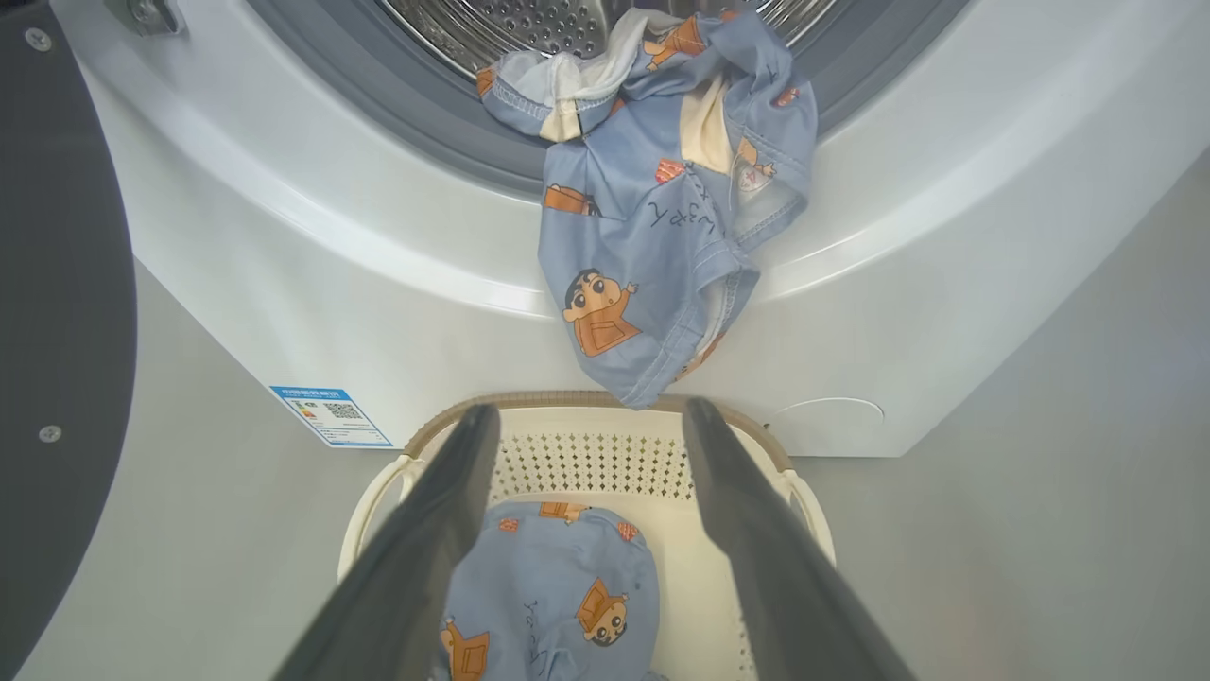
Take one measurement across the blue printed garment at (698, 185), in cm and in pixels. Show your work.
Real size ≈ 13.6 cm
Edges: (540, 244), (814, 143)
Size in the image = sqrt((814 - 540)^2 + (244 - 143)^2) = 292 px
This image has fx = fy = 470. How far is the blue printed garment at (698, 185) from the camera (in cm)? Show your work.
Distance = focal length * real size / size in the image = 470 * 13.6 / 292 = 21.9 cm
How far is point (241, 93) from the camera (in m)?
0.211
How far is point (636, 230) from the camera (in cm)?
22.4
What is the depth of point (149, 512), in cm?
45.6
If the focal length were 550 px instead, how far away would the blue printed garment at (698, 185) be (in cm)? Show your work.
Distance = focal length * real size / size in the image = 550 * 13.6 / 292 = 25.6 cm
